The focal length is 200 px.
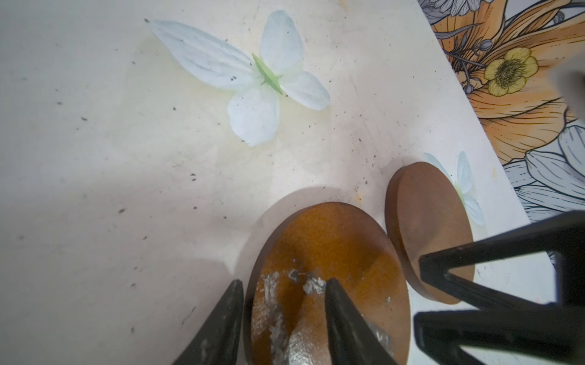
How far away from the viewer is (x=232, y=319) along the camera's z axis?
71 mm

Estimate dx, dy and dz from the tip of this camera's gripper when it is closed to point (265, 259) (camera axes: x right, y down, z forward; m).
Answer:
(-0.008, -0.014, 0.003)

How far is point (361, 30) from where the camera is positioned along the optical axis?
8.54 inches

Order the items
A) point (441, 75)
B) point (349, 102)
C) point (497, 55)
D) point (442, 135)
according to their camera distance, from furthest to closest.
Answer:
point (497, 55) > point (441, 75) > point (442, 135) > point (349, 102)

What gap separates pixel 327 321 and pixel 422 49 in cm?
33.7

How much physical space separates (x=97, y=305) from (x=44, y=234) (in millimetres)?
30

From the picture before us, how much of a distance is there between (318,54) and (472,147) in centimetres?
25.8

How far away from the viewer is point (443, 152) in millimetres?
237

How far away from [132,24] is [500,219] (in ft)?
1.349

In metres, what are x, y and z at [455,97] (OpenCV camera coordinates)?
(0.248, -0.107, 0.297)

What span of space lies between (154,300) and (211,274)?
0.023 m

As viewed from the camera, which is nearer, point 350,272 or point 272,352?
point 272,352

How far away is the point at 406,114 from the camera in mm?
217

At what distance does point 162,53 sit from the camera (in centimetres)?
11.0

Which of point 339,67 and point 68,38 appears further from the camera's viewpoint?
point 339,67

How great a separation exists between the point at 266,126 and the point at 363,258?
3.81 inches

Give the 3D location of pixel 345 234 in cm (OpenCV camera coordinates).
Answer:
(3.6, 3.3, 12.3)

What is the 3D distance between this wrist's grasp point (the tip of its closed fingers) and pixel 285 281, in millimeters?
5

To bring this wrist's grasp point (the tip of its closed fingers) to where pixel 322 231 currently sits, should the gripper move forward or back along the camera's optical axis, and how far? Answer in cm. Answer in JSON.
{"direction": "forward", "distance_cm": 2.1}

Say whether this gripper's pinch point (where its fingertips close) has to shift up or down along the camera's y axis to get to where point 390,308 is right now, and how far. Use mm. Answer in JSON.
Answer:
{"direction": "down", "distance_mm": 26}

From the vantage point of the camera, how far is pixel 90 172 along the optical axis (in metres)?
0.084

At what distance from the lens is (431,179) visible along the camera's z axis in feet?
0.608

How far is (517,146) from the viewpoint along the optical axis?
352 millimetres

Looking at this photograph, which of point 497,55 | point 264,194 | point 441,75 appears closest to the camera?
point 264,194

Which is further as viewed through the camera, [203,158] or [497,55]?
[497,55]

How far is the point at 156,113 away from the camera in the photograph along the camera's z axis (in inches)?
4.00

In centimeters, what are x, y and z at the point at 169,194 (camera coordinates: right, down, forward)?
(-5.3, 0.8, 9.5)
